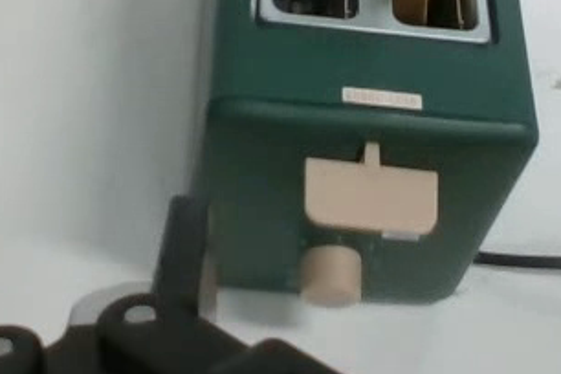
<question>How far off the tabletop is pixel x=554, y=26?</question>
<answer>It's 0.000 m up.</answer>
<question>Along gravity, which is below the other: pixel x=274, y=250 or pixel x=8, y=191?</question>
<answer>It's pixel x=8, y=191.</answer>
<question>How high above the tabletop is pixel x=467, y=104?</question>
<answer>It's 0.159 m up.</answer>
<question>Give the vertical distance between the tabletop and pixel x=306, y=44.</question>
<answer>It's 0.159 m up.</answer>
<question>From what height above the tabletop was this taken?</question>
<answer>It's 0.489 m up.</answer>
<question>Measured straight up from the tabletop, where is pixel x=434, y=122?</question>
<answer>It's 0.157 m up.</answer>
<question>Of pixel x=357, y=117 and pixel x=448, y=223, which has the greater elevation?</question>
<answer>It's pixel x=357, y=117.</answer>
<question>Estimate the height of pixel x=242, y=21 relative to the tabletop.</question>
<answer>It's 0.158 m up.</answer>
